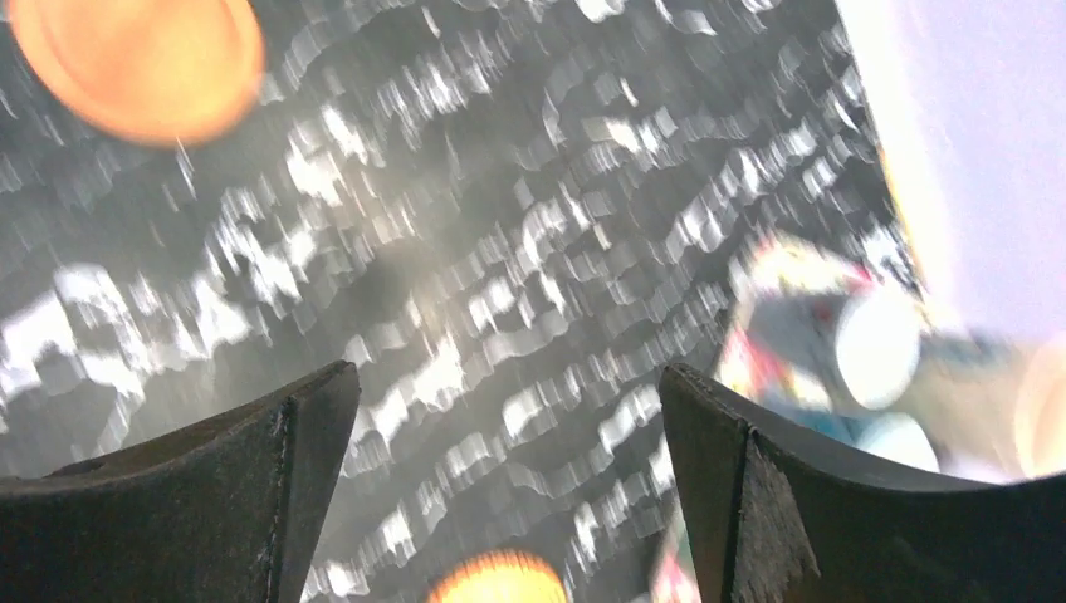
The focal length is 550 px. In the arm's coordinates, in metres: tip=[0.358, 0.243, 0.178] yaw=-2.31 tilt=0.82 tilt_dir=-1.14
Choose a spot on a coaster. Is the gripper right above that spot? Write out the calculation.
Coaster: pixel (150, 63)
Spot straight below the gripper: (399, 303)
Gap right in the picture ≈ -0.104 m
Gap up in the picture ≈ 0.112 m
Picture right, in the arm's axes = (cos(yaw), sin(yaw)) = (cos(-2.31), sin(-2.31)) = (-0.674, -0.739)
Picture up, in the arm's axes = (-sin(yaw), cos(yaw)) = (0.739, -0.674)
Move = gap right × picture right + gap up × picture up = -0.104 × (-0.674, -0.739) + 0.112 × (0.739, -0.674) = (0.153, 0.001) m
New position = tip + move = (0.358, 0.243) + (0.153, 0.001) = (0.511, 0.244) m
Distance to move = √(0.153² + 0.001²) = 0.153 m
Lined up (within 0.02 m)? 0.153 ≥ 0.02, so no
